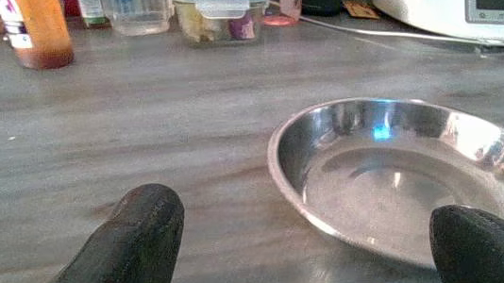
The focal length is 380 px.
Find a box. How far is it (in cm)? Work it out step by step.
Position in the image: (221, 8)
Edges: (176, 8), (264, 8)
Apparent span = 264 − 176 = 88 px
Real span ≈ 10.3 cm
Distance = focal length × real span / apparent span = 380 × 10.3 / 88 = 44.5 cm
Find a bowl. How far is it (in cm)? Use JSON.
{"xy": [364, 166], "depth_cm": 23.5}
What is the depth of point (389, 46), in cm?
47.6
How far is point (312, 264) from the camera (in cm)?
17.9
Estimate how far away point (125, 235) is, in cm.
7.3
